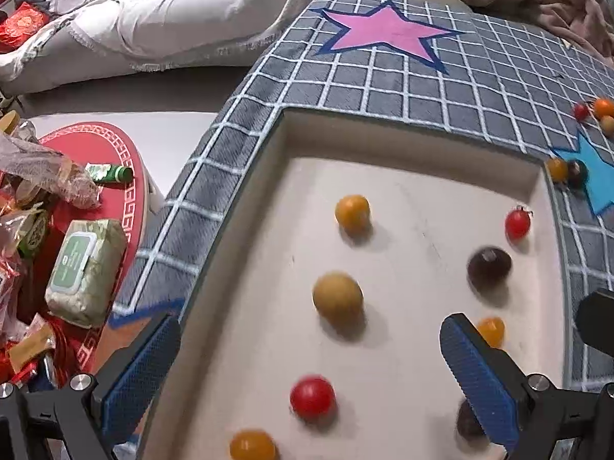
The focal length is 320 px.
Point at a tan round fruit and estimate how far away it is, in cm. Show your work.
Pixel: (336, 298)
Edge pixels: (317, 308), (359, 287)
Span in the image = sqrt((359 - 317)**2 + (308 - 287)**2) = 47 px
Physical span ~ 2.5 cm
Distance from the camera = focal length * physical span / span in the image = 320 * 2.5 / 47 = 17.0 cm
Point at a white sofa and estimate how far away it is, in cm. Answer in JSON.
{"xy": [184, 3], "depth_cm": 82.9}
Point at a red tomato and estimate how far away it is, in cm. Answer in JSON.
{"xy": [313, 395], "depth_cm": 13.4}
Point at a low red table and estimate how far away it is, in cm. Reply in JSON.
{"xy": [112, 142], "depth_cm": 57.2}
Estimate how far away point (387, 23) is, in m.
0.382
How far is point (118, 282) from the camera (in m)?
0.389
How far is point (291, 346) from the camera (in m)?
0.166
